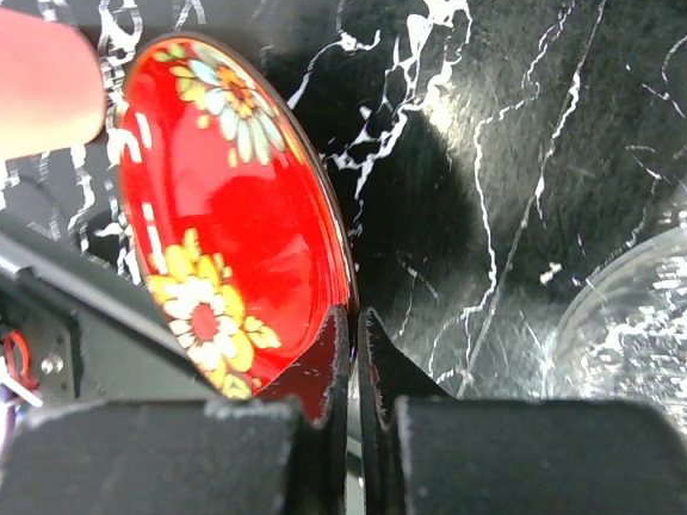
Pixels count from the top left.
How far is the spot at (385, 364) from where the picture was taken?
~3.8 inches
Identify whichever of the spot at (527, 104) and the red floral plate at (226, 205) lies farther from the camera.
the red floral plate at (226, 205)
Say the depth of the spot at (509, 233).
~6.3 inches
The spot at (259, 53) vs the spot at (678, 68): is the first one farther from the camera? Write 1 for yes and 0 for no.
1
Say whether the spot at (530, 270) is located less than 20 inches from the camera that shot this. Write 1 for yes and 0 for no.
1
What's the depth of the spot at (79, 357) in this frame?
~13.0 inches
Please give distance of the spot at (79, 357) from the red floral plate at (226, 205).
~8.3 inches
